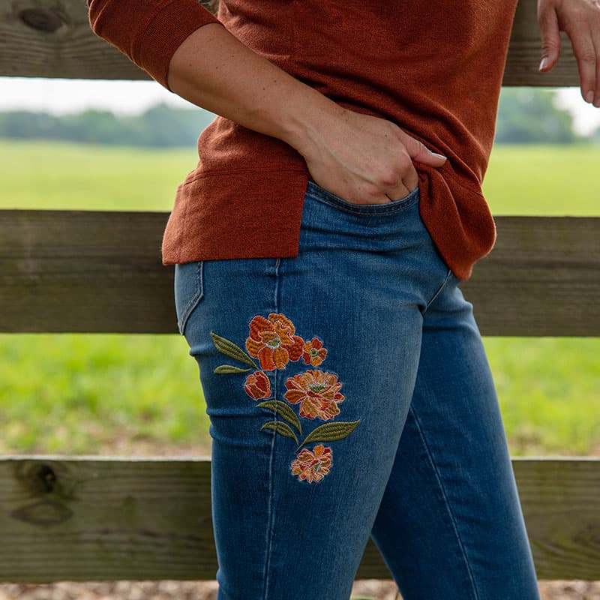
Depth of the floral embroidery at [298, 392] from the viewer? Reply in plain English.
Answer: The range from the camera to the floral embroidery at [298, 392] is 1.26 m.
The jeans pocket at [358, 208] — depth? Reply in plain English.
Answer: The jeans pocket at [358, 208] lies at roughly 1.27 m from the camera.
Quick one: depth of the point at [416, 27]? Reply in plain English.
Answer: Looking through the camera, the point at [416, 27] is about 1.30 m away.
